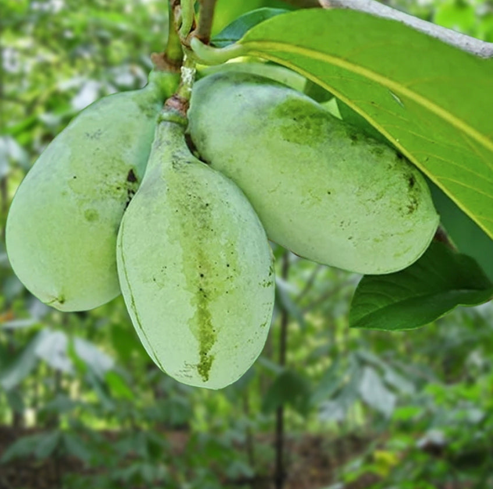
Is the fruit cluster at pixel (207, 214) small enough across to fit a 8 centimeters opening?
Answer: No
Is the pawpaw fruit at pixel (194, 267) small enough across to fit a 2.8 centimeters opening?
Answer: No
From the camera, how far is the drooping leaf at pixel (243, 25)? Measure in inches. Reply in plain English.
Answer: Along the camera's viewing axis, the drooping leaf at pixel (243, 25) is 16.9 inches out.
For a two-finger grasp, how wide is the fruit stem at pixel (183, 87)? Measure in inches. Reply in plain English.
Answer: For the fruit stem at pixel (183, 87), the width is 0.2 inches.
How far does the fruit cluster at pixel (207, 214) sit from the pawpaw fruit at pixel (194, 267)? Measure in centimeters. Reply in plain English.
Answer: Going straight from the pawpaw fruit at pixel (194, 267) to the fruit cluster at pixel (207, 214) covers 2.1 centimeters.
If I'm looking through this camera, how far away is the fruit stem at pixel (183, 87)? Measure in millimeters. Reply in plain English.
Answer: The camera is separated from the fruit stem at pixel (183, 87) by 405 millimeters.
